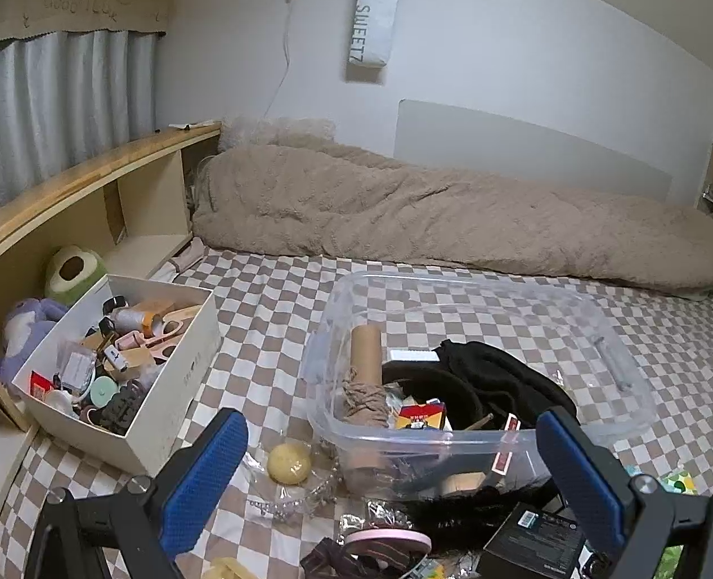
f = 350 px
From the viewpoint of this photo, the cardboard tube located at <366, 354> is 44.8 centimeters away.
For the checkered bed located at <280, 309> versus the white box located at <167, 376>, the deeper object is the checkered bed.
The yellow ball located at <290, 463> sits 40.7 centimeters from the camera.
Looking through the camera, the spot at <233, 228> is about 86.7 centimeters away.
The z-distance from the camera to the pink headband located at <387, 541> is 27.6 centimeters.
